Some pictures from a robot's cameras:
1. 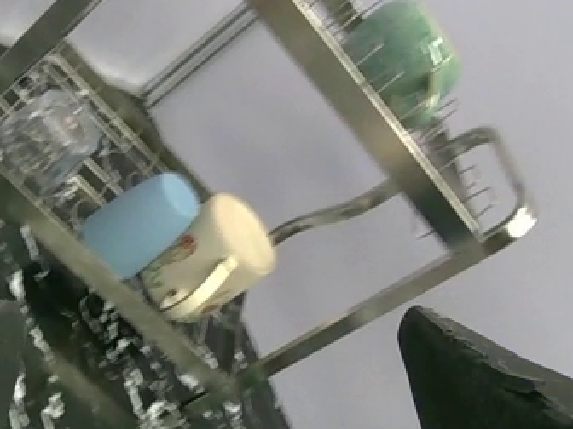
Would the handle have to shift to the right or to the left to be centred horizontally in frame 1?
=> Right.
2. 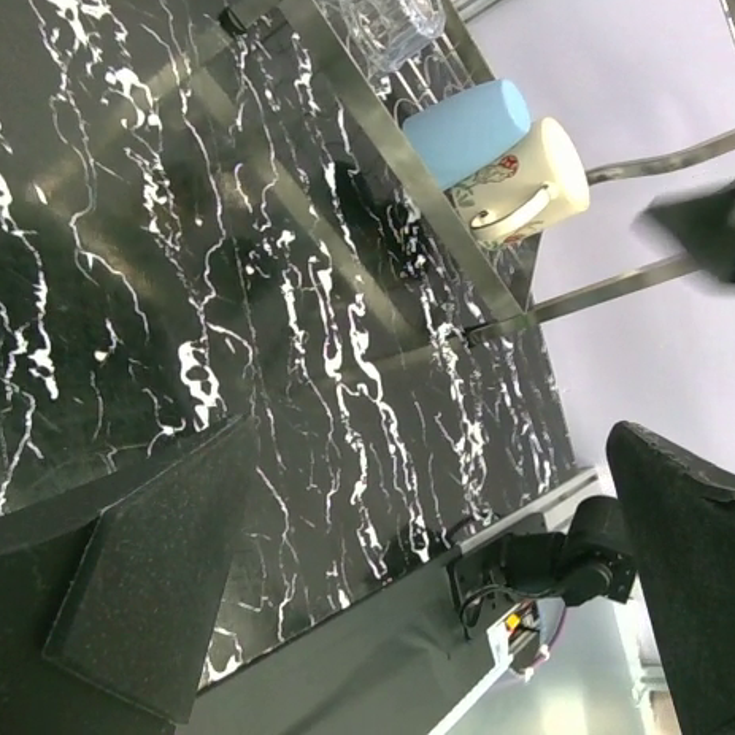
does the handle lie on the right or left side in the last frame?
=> Right.
